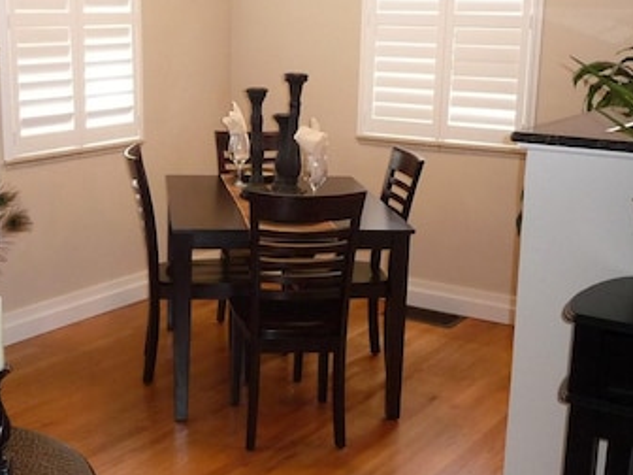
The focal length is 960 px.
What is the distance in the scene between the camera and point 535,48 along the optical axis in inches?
191

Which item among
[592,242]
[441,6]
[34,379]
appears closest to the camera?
[592,242]

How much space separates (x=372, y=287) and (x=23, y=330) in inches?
72.4

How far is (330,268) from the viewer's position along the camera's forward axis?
3504 millimetres

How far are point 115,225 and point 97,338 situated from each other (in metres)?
0.74

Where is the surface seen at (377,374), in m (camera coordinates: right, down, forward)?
(0.27, 0.61, 4.35)

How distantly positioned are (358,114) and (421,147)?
42 centimetres

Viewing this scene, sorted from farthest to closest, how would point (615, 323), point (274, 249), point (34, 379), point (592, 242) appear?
point (34, 379), point (274, 249), point (592, 242), point (615, 323)

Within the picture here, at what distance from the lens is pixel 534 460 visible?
2.75 metres

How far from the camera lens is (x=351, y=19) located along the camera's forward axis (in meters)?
5.35

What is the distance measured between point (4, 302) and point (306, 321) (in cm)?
178

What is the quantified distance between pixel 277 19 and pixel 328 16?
13.8 inches

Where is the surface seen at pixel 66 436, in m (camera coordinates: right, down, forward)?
(-0.95, 0.76, 3.59)

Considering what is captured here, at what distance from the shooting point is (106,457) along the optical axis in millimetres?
3426

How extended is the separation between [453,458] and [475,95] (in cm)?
215

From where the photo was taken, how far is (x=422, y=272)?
5.43 meters

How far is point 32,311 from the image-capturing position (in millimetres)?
4704

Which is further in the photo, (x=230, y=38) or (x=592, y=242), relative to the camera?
(x=230, y=38)

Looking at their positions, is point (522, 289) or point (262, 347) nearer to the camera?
point (522, 289)

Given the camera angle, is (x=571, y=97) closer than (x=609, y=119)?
No

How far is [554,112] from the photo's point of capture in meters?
4.87

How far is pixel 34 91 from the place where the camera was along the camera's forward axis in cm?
455

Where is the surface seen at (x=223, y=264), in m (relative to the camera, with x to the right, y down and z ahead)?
(-0.39, 0.12, 4.05)
